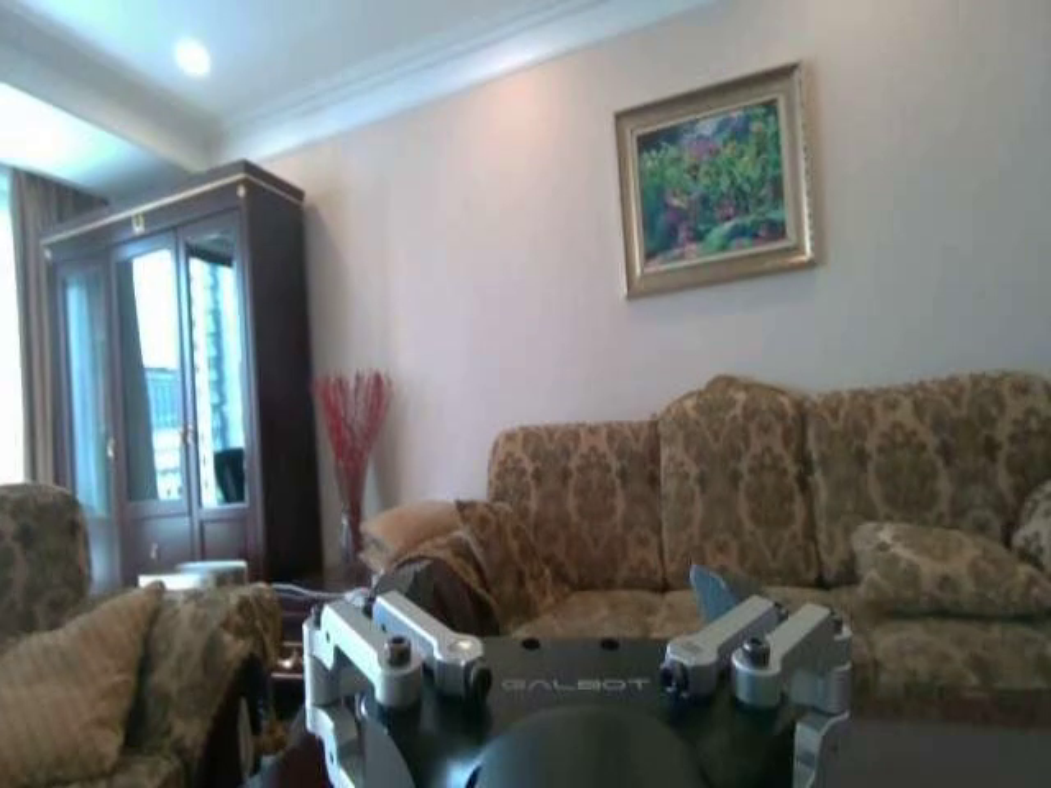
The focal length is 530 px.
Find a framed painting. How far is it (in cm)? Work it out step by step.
Position in the image: (716, 209)
Edge pixels: (620, 187), (809, 174)
Apparent span = √((809 − 620)² + (187 − 174)²) = 189 px
Actual span ≈ 78.3 cm
Depth = focal length × actual span / apparent span = 530 × 78.3 / 189 = 219.6 cm
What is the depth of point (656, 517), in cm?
206.9
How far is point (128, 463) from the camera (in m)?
2.875
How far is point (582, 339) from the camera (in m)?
2.519
